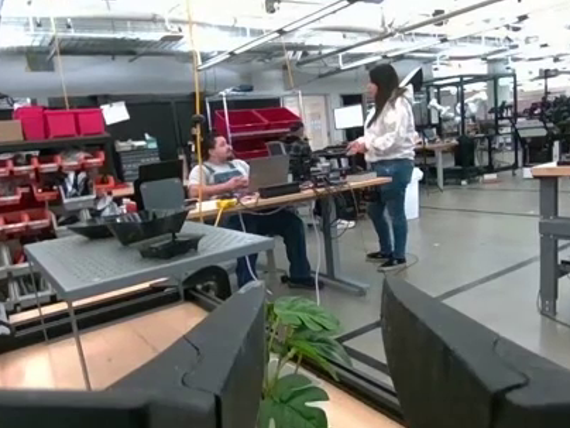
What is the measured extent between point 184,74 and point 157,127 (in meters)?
0.80

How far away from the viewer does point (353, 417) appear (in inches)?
17.21

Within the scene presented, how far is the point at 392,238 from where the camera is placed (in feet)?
11.36

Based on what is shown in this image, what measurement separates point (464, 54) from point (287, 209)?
326.3cm

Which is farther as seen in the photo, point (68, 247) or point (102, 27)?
point (102, 27)

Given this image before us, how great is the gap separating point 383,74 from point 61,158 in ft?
6.74

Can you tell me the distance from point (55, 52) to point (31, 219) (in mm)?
2969

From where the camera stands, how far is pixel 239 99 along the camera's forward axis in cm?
465.7

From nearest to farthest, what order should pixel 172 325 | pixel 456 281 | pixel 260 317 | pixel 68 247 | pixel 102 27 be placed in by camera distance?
pixel 260 317
pixel 68 247
pixel 172 325
pixel 456 281
pixel 102 27

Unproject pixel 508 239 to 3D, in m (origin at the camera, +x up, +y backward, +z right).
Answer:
(-0.215, -3.902, 1.884)

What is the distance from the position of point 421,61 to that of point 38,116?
439.7 cm

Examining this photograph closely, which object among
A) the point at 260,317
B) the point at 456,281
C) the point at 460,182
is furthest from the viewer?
the point at 460,182

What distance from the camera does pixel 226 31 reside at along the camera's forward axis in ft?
15.43

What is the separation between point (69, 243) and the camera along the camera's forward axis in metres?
0.61

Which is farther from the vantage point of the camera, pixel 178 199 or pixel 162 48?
pixel 162 48

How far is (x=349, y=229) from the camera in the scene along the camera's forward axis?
451.7cm

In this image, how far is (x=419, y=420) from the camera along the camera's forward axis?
3.25 inches

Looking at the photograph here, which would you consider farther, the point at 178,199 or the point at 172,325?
the point at 178,199

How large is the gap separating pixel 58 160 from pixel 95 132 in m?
0.20

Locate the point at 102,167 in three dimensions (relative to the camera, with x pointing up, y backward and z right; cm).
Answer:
(21.7, -212.4, -85.6)

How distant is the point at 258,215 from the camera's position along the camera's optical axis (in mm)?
3099

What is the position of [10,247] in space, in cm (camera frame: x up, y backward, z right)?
(-14.3, -189.2, -115.8)

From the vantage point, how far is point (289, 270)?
336.0cm
